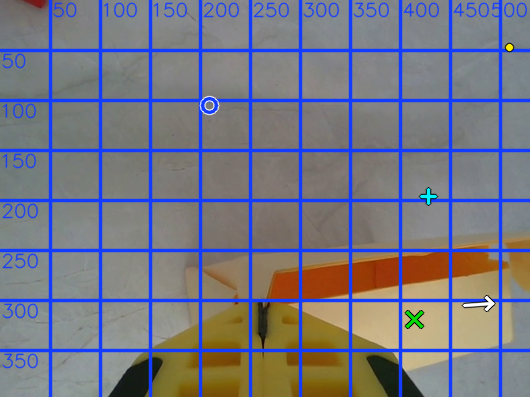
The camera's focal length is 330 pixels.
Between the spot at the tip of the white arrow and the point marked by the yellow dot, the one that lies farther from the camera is the point marked by the yellow dot.
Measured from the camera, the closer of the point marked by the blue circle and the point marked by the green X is the point marked by the green X.
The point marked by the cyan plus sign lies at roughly 11.7 in from the camera.
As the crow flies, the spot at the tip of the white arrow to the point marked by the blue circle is 8.0 in.
